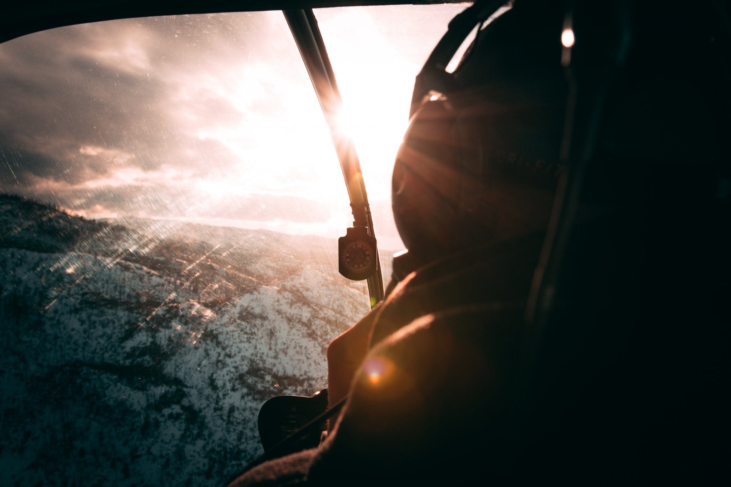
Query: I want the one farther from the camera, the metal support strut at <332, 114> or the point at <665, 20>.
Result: The metal support strut at <332, 114>
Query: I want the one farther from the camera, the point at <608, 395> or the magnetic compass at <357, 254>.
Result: The magnetic compass at <357, 254>
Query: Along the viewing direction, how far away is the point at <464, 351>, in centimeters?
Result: 17.0 cm
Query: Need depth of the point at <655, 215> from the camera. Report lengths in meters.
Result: 0.173 m
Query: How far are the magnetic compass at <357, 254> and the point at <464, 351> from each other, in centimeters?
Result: 42.8 cm
